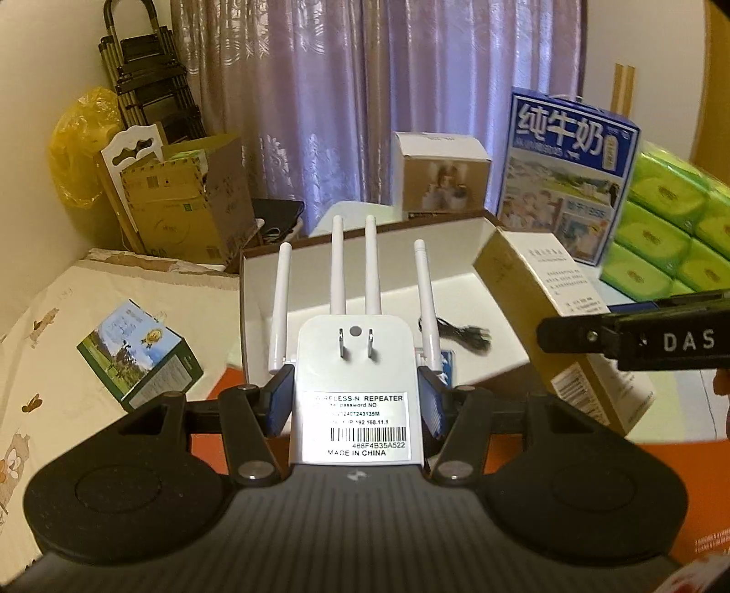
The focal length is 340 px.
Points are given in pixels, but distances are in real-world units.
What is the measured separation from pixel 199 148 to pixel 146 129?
0.30 m

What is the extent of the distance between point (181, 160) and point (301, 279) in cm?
76.5

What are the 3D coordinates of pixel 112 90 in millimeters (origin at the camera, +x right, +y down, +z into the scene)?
(-1101, -899, 1038)

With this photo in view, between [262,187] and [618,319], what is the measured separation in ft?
6.05

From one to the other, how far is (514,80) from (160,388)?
150.4 cm

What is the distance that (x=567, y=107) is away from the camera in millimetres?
391

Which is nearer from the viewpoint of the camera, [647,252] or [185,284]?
[647,252]

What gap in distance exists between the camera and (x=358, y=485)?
57 mm

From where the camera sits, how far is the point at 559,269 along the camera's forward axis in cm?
18.1

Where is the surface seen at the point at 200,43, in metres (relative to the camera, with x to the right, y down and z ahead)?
(-0.791, -1.254, 1.259)

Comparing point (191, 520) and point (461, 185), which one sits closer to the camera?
point (191, 520)

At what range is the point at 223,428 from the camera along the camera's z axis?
76 mm

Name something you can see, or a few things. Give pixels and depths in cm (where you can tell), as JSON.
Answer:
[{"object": "white wireless repeater", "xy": [356, 365], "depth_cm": 13.5}, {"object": "small photo-printed box", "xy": [437, 173], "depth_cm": 45.6}, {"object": "blue milk case", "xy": [566, 173], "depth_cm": 45.7}, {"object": "open white-lined cardboard box", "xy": [410, 246]}, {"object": "black cable", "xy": [465, 337]}, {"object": "carton", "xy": [547, 292], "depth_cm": 16.6}]

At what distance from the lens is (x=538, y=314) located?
172mm

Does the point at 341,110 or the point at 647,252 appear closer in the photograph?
the point at 647,252

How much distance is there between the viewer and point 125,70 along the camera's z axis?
3.421 ft

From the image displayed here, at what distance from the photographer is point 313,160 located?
156.4 centimetres

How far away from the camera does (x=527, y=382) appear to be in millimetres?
279
